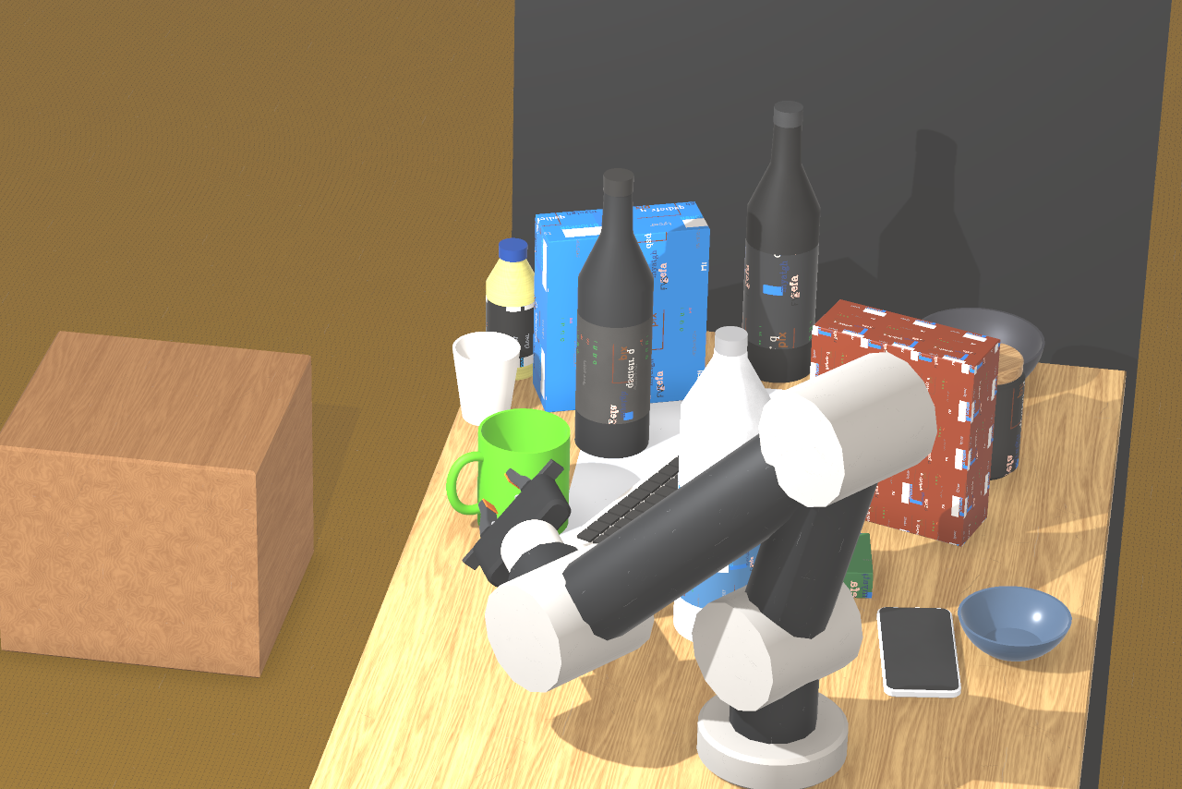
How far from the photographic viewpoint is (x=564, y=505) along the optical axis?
3972 mm

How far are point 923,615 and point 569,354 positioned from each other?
52.9 centimetres

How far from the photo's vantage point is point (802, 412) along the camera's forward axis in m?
3.611

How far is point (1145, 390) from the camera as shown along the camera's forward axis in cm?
641.6

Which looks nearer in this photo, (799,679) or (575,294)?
(799,679)

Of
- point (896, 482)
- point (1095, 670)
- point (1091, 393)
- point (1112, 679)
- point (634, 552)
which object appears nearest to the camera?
point (634, 552)

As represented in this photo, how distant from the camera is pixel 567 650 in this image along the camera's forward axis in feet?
12.457

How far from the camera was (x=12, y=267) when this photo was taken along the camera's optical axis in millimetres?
6690

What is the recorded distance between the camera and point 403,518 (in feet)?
19.823

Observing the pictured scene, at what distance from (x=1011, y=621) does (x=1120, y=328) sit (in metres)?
0.686

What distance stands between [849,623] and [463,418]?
727 millimetres

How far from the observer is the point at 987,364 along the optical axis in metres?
4.144

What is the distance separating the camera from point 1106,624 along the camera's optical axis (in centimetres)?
485.2

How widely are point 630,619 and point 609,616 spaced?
19 mm

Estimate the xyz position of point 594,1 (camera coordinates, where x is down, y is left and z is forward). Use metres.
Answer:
(-0.420, -0.003, 4.588)

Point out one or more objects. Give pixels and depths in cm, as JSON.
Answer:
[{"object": "phone", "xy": [918, 652], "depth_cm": 402.2}, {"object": "cup", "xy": [485, 373], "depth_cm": 436.0}]

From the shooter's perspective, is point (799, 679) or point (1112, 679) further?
point (1112, 679)

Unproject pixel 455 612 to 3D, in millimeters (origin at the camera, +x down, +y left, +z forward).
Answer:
(207, 129, 4084)
